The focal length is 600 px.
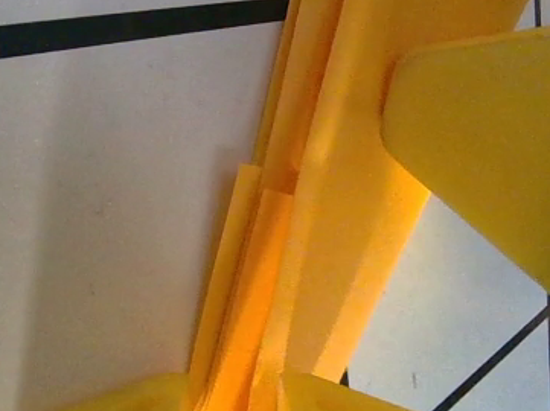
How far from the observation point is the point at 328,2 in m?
0.10

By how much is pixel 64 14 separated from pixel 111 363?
0.05m

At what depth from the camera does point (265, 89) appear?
4.05 inches

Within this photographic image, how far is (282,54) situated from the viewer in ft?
0.34

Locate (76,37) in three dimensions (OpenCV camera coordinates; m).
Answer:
(-0.026, -0.022, 0.078)

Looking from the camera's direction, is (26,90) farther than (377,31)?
No

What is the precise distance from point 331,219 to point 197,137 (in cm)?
2.8

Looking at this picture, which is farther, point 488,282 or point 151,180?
point 488,282

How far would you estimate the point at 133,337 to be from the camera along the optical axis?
8.9 centimetres

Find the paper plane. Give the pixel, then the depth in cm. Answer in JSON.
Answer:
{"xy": [349, 117], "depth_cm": 10.3}

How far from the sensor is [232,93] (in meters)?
0.10

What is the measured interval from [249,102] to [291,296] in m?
0.03

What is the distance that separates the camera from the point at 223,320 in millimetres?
100

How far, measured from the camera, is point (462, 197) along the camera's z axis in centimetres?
8.5

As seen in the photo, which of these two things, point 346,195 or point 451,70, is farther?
point 346,195

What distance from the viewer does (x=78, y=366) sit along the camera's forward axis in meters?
0.08

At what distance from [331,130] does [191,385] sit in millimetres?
47

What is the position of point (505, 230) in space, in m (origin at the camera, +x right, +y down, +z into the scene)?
(0.029, 0.003, 0.080)
